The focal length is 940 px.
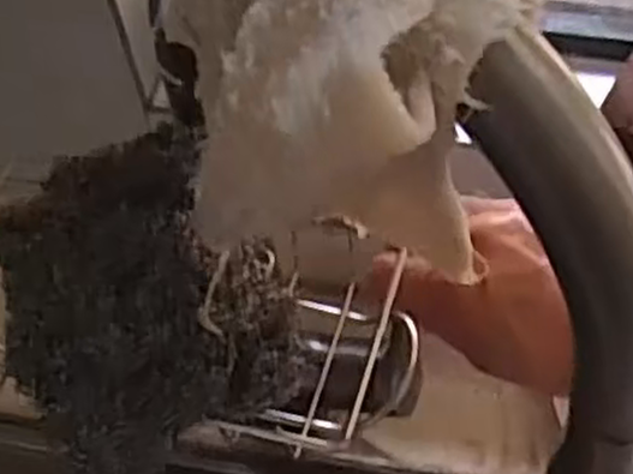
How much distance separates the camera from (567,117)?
209 mm

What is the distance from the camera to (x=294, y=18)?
0.21 m

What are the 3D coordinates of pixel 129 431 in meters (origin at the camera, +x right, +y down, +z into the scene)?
(-0.060, 0.063, 0.302)

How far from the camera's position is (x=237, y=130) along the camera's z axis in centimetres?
22.3

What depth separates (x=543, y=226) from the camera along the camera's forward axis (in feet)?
0.72

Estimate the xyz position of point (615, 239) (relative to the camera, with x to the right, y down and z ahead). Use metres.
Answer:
(0.070, 0.001, 0.217)

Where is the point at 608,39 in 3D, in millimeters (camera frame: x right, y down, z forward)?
(164, -111, 522)

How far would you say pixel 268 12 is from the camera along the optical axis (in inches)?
8.40

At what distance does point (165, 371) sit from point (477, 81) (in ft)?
0.51

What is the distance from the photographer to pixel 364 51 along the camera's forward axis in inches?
7.39

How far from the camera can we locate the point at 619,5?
540 mm

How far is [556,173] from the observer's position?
21.2 cm

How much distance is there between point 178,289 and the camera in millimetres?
307
